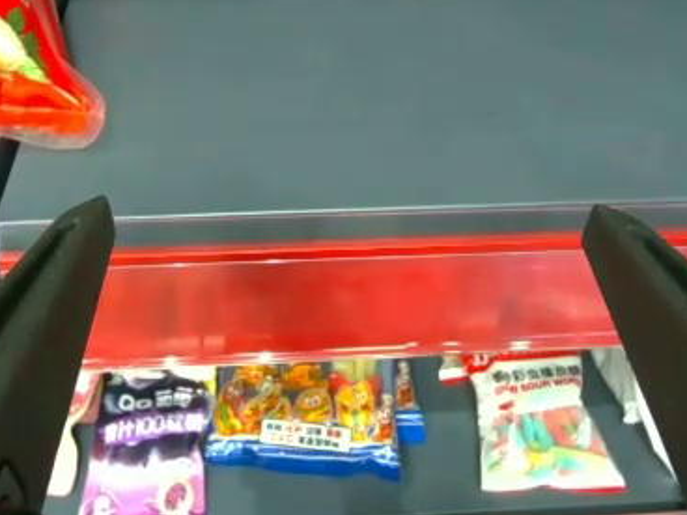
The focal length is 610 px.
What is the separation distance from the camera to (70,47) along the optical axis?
0.758ft

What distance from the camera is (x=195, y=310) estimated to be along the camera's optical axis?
18.2 centimetres

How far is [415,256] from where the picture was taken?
180 millimetres

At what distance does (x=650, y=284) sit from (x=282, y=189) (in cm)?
11.1

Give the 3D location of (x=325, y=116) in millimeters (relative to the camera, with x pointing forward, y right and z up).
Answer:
(211, -6, 49)

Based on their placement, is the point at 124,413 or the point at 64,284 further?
the point at 124,413

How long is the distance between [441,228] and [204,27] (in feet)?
0.428

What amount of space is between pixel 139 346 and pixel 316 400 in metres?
0.388

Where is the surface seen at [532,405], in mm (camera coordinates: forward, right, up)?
(563, 170, -134)

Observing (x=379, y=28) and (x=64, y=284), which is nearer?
(x=64, y=284)

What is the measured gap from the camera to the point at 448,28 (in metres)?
0.243

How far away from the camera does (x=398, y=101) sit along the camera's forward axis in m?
0.217

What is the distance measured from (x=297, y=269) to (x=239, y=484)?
419 millimetres

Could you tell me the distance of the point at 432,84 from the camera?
0.223 m

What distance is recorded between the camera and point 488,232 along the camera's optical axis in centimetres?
18.8

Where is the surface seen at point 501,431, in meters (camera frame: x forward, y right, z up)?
(0.549, 0.138, -0.154)

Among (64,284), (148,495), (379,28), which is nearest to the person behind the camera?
(64,284)

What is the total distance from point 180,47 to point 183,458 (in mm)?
424

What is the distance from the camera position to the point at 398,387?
0.583 meters

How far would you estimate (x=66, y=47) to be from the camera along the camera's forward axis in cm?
23.0

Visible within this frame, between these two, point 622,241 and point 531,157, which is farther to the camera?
point 531,157

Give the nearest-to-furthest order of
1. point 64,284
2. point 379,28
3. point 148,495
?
point 64,284
point 379,28
point 148,495

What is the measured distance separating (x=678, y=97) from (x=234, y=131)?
159 mm
